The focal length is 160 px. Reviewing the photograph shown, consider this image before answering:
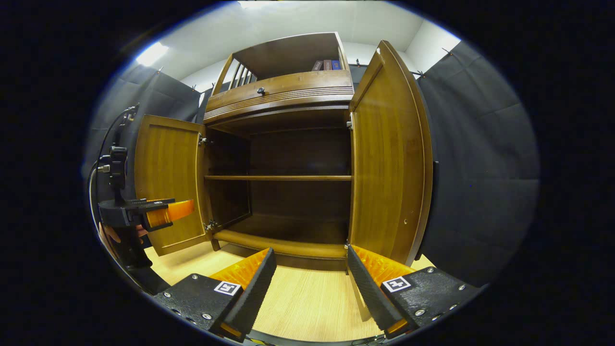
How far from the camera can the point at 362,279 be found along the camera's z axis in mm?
90

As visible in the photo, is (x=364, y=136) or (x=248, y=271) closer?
(x=248, y=271)

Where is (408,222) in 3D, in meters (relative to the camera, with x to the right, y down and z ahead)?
(0.100, 0.052, 0.125)

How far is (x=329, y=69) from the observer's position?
23.19 inches

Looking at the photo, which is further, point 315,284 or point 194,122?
point 194,122

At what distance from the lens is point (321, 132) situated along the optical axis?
2.511ft

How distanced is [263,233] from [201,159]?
1.456ft

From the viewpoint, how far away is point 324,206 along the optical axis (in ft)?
2.650

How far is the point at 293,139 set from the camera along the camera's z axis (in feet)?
2.629

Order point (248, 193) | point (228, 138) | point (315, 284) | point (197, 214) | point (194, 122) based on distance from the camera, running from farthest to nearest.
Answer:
point (194, 122)
point (248, 193)
point (228, 138)
point (197, 214)
point (315, 284)

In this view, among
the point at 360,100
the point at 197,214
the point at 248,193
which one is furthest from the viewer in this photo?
the point at 248,193

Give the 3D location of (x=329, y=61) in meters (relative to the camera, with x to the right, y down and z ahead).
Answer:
(0.112, -0.705, 0.598)

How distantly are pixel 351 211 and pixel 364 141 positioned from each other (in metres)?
0.220

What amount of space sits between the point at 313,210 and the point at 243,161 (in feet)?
1.625

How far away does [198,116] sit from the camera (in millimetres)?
1056

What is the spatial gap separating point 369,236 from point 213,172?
63.7 cm

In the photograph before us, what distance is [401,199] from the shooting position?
5.65 inches

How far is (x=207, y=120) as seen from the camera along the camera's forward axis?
1.612 feet

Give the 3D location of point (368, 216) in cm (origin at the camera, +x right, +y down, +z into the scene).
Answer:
(11.1, 8.4, 26.2)

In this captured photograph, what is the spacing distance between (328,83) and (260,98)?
0.762 feet

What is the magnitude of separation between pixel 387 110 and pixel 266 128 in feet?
1.954

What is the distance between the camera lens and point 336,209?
2.606 feet

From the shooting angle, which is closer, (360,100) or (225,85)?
(360,100)
